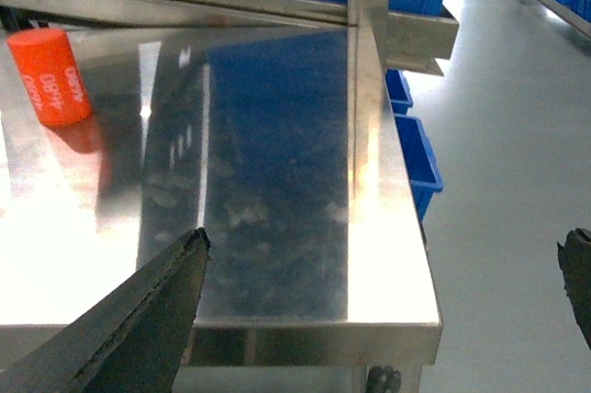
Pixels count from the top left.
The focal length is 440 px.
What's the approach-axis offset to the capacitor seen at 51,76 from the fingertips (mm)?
About 294 mm.
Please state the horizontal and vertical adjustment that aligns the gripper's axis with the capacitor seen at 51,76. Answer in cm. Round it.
Move 28 cm left and 8 cm down.
